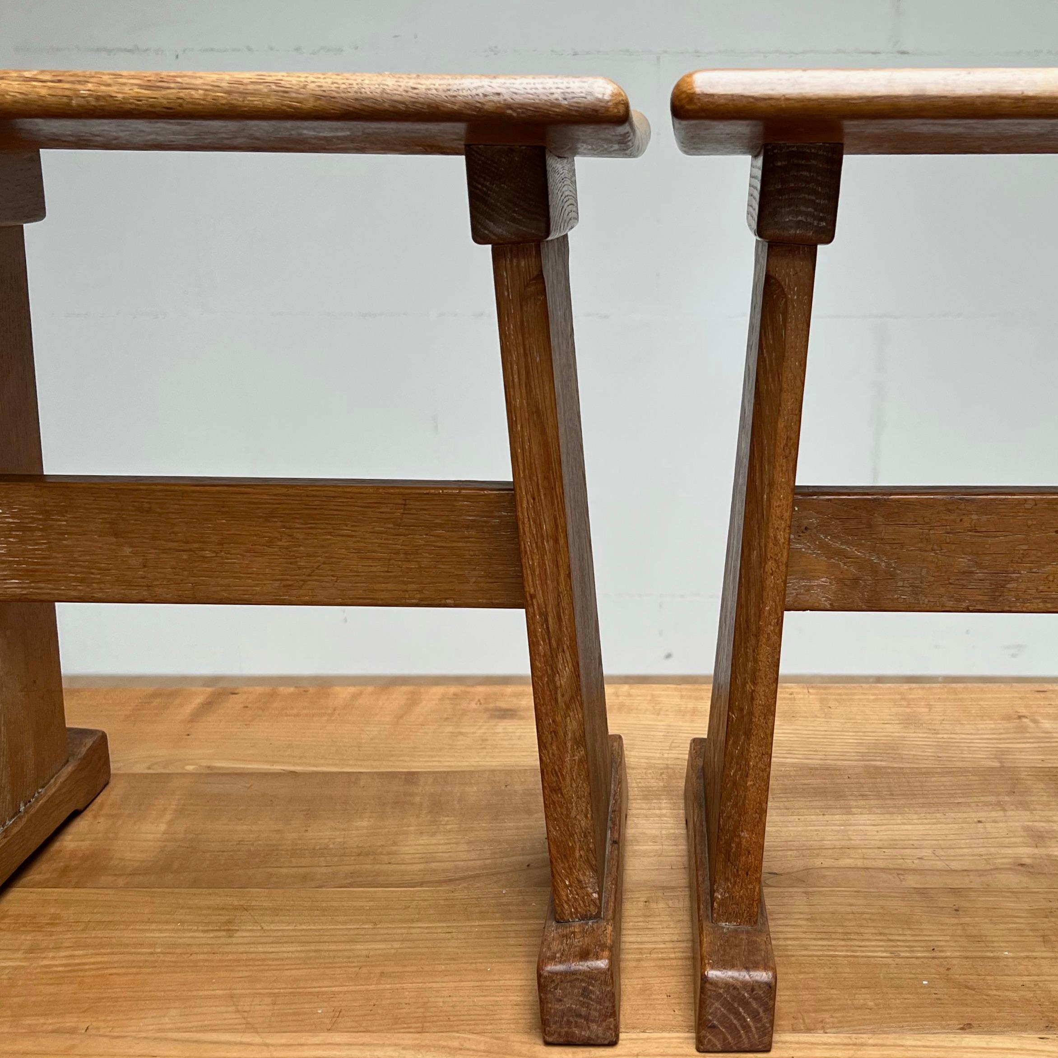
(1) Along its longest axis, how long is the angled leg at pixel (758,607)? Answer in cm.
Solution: 41.7
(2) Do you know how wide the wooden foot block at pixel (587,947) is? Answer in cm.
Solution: 3.6
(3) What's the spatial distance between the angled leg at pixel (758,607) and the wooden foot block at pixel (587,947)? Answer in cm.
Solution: 18.0
